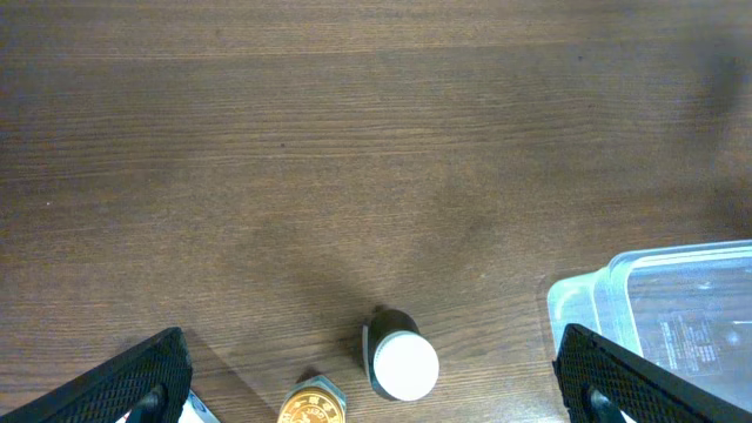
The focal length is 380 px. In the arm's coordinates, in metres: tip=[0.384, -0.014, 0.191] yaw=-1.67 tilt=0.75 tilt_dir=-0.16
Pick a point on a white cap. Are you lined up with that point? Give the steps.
White cap: at (405, 358)
Spot straight below the gripper: (359, 333)
Gap right in the picture: about 0.020 m
Gap up in the picture: about -0.010 m
Picture right, in the arm's axes = (cos(yaw), sin(yaw)) = (cos(-1.67), sin(-1.67)) = (-0.099, -0.995)
Picture up, in the arm's axes = (-sin(yaw), cos(yaw)) = (0.995, -0.099)
Move = gap right * picture right + gap up * picture up = 0.020 * (-0.099, -0.995) + (-0.010) * (0.995, -0.099) = (-0.012, -0.019) m
Target = tip + move = (0.384, -0.014) + (-0.012, -0.019) = (0.372, -0.033) m
Length of the move = sqrt((-0.012)^2 + (-0.019)^2) = 0.022 m
Lined up (within 0.02 m)? 0.022 >= 0.02, so no
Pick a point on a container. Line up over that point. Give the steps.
Container: at (664, 301)
Spot straight below the gripper: (359, 333)
Gap right in the picture: about 0.250 m
Gap up in the picture: about 0.025 m
Picture right, in the arm's axes = (cos(yaw), sin(yaw)) = (cos(-1.67), sin(-1.67)) = (-0.099, -0.995)
Picture up, in the arm's axes = (-sin(yaw), cos(yaw)) = (0.995, -0.099)
Move = gap right * picture right + gap up * picture up = 0.250 * (-0.099, -0.995) + 0.025 * (0.995, -0.099) = (0.000, -0.251) m
Target = tip + move = (0.384, -0.014) + (0.000, -0.251) = (0.384, -0.265) m
Length of the move = sqrt(0.000^2 + (-0.251)^2) = 0.251 m
Lined up to begin with (within 0.02 m)? 0.251 >= 0.02, so no
